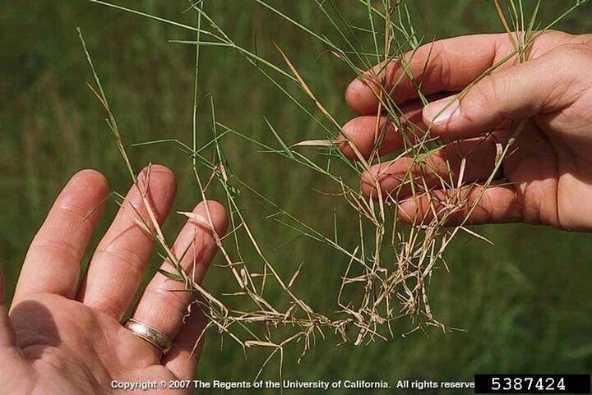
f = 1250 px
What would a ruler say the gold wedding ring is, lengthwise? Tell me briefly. I make the gold wedding ring about 2.1 cm.
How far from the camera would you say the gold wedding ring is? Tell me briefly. Estimated at 51.3 cm.
